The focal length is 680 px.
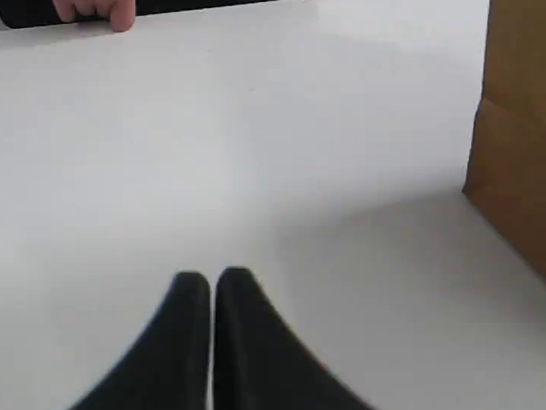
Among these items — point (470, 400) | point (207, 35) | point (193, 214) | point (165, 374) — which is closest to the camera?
point (165, 374)

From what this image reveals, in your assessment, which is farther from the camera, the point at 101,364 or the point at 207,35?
the point at 207,35

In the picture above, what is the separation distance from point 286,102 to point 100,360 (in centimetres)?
25.4

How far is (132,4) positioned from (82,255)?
0.32 metres

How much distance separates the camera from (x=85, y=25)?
25.35 inches

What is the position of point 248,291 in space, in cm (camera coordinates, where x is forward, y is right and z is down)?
(10.9, -0.4, 1.4)

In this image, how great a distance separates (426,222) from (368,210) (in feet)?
0.10

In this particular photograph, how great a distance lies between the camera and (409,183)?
426 millimetres

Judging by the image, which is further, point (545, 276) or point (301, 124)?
point (301, 124)

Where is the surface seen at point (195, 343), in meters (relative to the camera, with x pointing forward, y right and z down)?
(0.092, -0.010, 0.018)

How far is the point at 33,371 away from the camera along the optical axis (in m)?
0.32

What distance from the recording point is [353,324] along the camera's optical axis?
0.34m

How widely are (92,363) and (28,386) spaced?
0.101 feet

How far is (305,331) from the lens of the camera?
338 mm

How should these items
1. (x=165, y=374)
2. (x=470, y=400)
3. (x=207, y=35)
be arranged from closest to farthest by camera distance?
1. (x=165, y=374)
2. (x=470, y=400)
3. (x=207, y=35)

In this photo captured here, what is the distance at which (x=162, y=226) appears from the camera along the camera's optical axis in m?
0.40

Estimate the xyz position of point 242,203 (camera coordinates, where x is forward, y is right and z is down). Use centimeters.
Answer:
(41.6, -1.8, -0.1)

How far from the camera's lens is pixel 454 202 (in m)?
0.41

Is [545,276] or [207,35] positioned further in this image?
[207,35]

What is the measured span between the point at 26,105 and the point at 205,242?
0.23 meters

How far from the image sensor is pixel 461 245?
1.257 feet

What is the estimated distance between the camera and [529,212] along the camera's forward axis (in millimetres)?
361

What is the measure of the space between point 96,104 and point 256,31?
0.17m
